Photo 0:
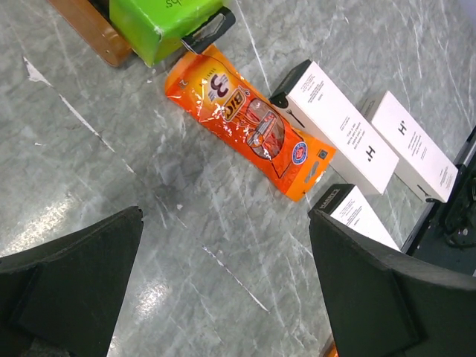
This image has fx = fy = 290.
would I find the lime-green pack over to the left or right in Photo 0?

left

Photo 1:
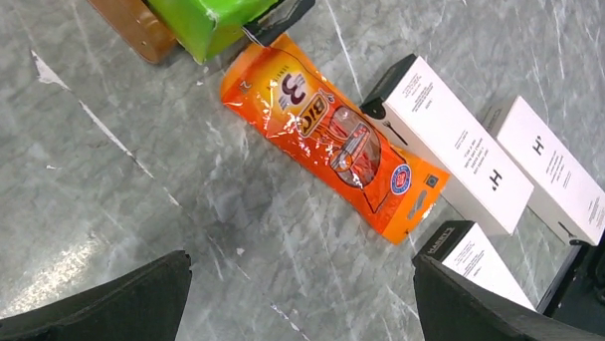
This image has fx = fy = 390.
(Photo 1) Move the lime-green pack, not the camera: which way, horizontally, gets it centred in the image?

right

